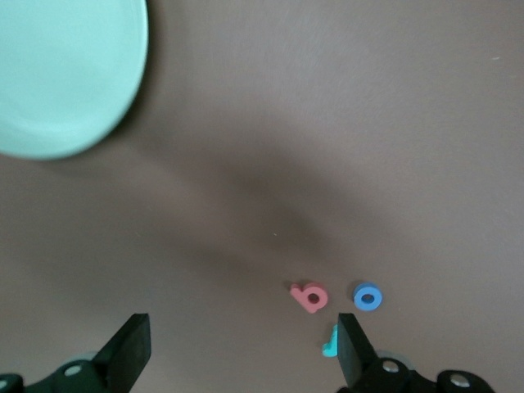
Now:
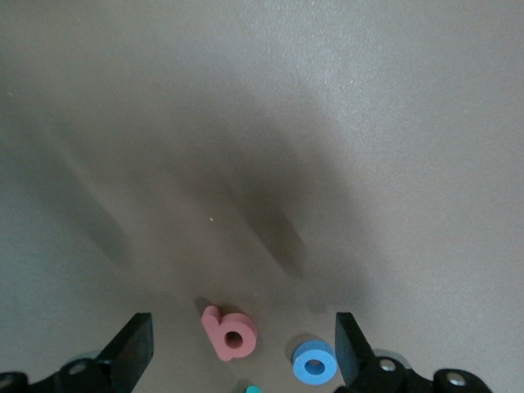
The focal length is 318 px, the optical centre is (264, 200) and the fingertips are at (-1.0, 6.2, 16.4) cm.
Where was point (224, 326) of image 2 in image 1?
[305, 292]
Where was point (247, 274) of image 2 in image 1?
[307, 258]
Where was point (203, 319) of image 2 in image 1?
[291, 292]
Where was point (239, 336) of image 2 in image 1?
[316, 295]
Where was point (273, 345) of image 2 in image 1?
[338, 294]
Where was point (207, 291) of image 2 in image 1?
[288, 275]
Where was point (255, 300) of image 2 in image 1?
[317, 271]
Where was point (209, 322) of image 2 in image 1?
[295, 293]
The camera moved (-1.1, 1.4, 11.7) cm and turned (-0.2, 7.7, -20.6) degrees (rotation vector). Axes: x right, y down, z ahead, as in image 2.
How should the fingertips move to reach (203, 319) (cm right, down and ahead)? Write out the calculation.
Same point in image 1: (291, 292)
Lens distortion: small
Without the rotation = (291, 292) rotated by (0.2, -7.7, 20.6) degrees = (215, 287)
Parallax in y = 287 - 319 = -32 px
Pixels from centre = 287 - 200 = 87 px
Depth = (focal length * move down - pixels from centre * move ahead) / parallax = (318 * 1.4 - 87 * 11.7) / (-32) = (445.2 - 1017.9) / (-32) = -572.7 / (-32) = 17.9 cm
Right of the camera = (x - centre x) * depth / focal length = (203 - 264) * 17.9 / 318 = -3.4 cm
Down from the camera = (y - centre y) * depth / focal length = (319 - 200) * 17.9 / 318 = 6.7 cm
Offset = (right, down, depth) - fingertips = (-3.4, 6.7, 17.9) - (-1.0, 6.2, 16.4) = (-2.4, 0.5, 1.5) cm
Between the fingers? no
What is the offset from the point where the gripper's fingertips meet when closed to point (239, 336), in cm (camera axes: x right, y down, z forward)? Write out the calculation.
Same point in image 1: (316, 295)
Lens distortion: small
Without the rotation = (316, 295) rotated by (0.2, -7.7, 20.6) degrees = (238, 298)
Parallax in y = 298 - 336 = -38 px
Pixels from centre = 298 - 200 = 98 px
Depth = (focal length * move down - pixels from centre * move ahead) / parallax = (318 * 1.4 - 98 * 11.7) / (-38) = (445.2 - 1146.6) / (-38) = -701.4 / (-38) = 18.5 cm
Right of the camera = (x - centre x) * depth / focal length = (239 - 264) * 18.5 / 318 = -1.5 cm
Down from the camera = (y - centre y) * depth / focal length = (336 - 200) * 18.5 / 318 = 7.9 cm
Offset = (right, down, depth) - fingertips = (-1.5, 7.9, 18.5) - (-1.0, 6.2, 16.4) = (-0.5, 1.7, 2.1) cm
Between the fingers? no
